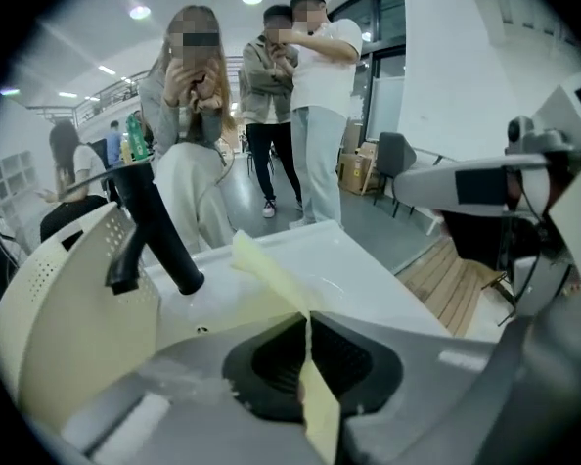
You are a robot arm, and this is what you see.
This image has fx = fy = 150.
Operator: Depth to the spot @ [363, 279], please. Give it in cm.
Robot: It's about 20.7 centimetres away.
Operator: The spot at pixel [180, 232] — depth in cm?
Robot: That's 43.6 centimetres.
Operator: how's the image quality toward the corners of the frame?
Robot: The corners are dark, with strong wide-angle distortion.
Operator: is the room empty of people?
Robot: No, there are several people in the background.
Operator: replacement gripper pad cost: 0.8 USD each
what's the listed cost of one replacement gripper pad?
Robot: 0.8 USD
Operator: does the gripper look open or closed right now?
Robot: It looks closed, or nearly so, on the thin pale yellow piece.
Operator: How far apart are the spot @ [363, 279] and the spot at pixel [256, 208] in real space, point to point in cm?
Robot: It's about 139.6 centimetres.
